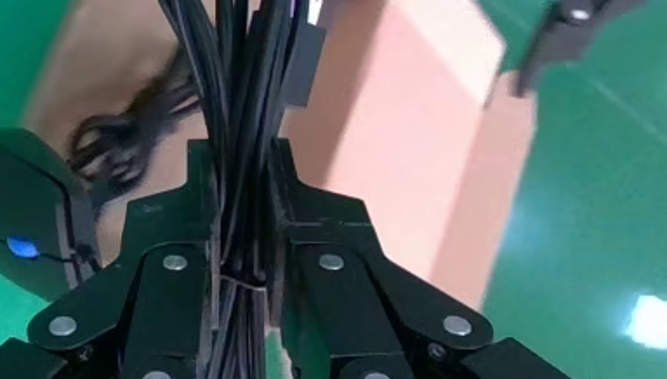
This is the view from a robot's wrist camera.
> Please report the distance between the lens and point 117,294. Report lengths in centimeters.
10.7 centimeters
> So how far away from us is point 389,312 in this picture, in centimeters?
11.1 centimeters
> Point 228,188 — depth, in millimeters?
146 millimeters
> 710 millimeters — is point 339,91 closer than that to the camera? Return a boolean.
true
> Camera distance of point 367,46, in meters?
0.514 meters
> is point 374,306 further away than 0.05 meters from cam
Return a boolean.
true
